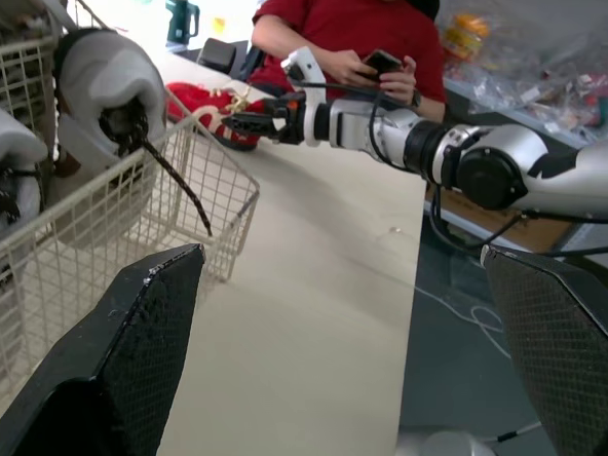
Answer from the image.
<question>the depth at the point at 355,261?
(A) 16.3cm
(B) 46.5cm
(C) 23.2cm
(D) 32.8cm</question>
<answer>B</answer>
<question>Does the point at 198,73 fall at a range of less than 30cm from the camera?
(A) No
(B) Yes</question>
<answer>A</answer>
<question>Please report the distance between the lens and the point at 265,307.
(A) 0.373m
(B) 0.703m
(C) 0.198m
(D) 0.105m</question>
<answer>A</answer>
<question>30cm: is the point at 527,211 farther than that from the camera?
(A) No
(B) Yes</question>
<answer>B</answer>
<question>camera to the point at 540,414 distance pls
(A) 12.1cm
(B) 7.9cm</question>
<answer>B</answer>
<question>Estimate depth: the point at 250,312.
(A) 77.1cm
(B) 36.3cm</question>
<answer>B</answer>
